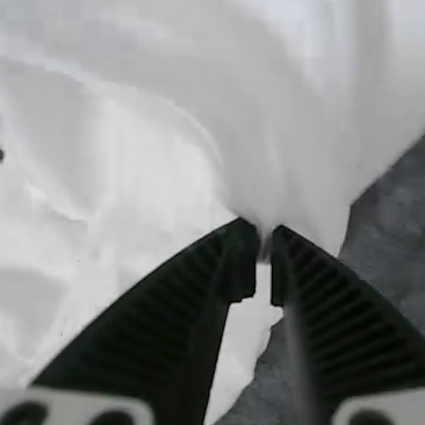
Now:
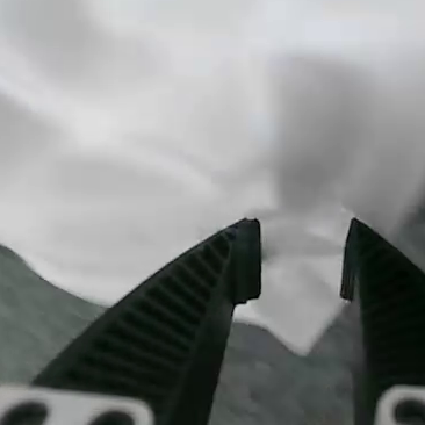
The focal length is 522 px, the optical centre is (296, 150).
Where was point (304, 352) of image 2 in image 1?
out of view
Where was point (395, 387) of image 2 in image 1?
on the gripper
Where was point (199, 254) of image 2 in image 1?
on the gripper
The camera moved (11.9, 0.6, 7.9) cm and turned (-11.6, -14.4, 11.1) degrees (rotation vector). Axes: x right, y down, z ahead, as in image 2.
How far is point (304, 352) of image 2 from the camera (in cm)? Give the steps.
In image 1: out of view, so can't triangulate
Estimated depth ≈ 16.4 cm
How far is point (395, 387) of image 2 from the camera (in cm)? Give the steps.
In image 1: it moves with the camera, so can't triangulate
Estimated depth ≈ 7.8 cm
